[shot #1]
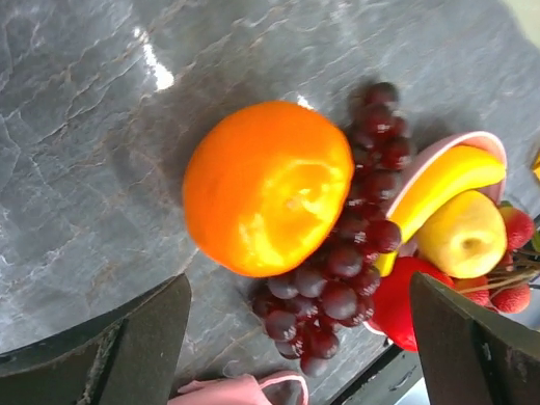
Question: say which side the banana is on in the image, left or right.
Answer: Right.

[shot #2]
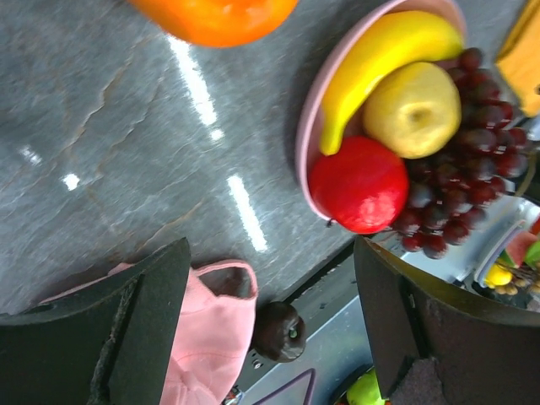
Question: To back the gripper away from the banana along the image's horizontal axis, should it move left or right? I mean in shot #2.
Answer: Left.

